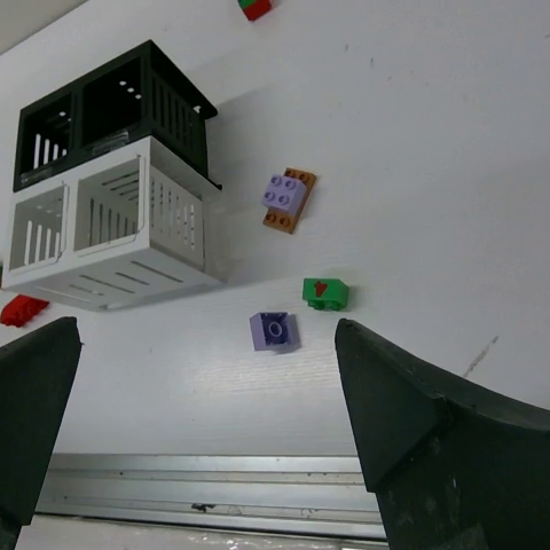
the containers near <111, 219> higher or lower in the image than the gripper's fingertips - Higher
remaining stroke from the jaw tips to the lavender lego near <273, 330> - 5.7 inches
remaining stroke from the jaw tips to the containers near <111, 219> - 10.0 inches
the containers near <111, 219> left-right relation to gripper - Left
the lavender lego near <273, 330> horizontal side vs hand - Right
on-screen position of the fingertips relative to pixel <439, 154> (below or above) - Below
